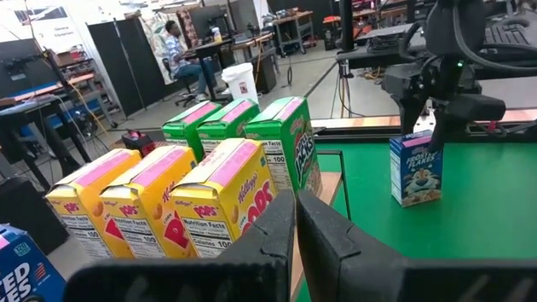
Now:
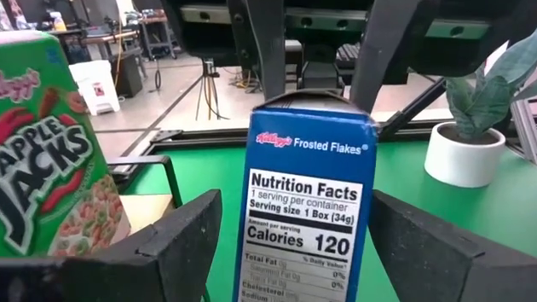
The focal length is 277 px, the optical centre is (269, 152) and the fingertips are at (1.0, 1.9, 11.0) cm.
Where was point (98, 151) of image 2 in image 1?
[315, 148]
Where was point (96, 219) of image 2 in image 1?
[314, 180]
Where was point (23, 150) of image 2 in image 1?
[300, 147]
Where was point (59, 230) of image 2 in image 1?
[306, 181]
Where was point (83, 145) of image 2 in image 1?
[311, 144]
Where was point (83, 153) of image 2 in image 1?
[311, 148]
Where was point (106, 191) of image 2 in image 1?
[316, 167]
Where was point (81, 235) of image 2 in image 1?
[310, 185]
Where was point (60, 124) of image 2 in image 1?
[307, 136]
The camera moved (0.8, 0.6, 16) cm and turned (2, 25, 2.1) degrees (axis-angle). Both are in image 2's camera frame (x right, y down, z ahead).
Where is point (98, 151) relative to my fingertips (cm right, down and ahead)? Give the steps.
In image 1: (315, 148)
Lens distortion: small
Without the rotation = (315, 148) rotated by (-2, -25, -2.1) degrees = (192, 158)
Parallax in x = 192 - 98 = 94 px
Pixels from centre = 192 - 269 = -77 px
Depth = (focal length · move right - pixels from centre · move ahead) / parallax = (277 · 0.8 - (-77) · 16) / 94 = (221.6 - (-1232)) / 94 = 1453.6 / 94 = 15.5 cm
Right of the camera = (x - centre x) · depth / focal length = (98 - 269) · 15.5 / 277 = -9.6 cm
Down from the camera = (y - centre y) · depth / focal length = (151 - 152) · 15.5 / 277 = -0.1 cm
From the fingertips = (right, down, depth) - fingertips = (-9.6, -0.1, 15.5) - (1.0, 1.9, 11.0) = (-10.6, -2.0, 4.5) cm
Between the fingers? no
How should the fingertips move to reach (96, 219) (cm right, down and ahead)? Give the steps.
In image 1: (314, 180)
Lens distortion: small
Without the rotation = (314, 180) rotated by (-2, -25, -2.1) degrees = (192, 191)
Parallax in x = 192 - 96 = 96 px
Pixels from centre = 192 - 269 = -77 px
Depth = (focal length · move right - pixels from centre · move ahead) / parallax = (277 · 0.8 - (-77) · 16) / 96 = (221.6 - (-1232)) / 96 = 1453.6 / 96 = 15.1 cm
Right of the camera = (x - centre x) · depth / focal length = (96 - 269) · 15.1 / 277 = -9.4 cm
Down from the camera = (y - centre y) · depth / focal length = (219 - 152) · 15.1 / 277 = 3.7 cm
From the fingertips = (right, down, depth) - fingertips = (-9.4, 3.7, 15.1) - (1.0, 1.9, 11.0) = (-10.4, 1.8, 4.1) cm
Between the fingers? no
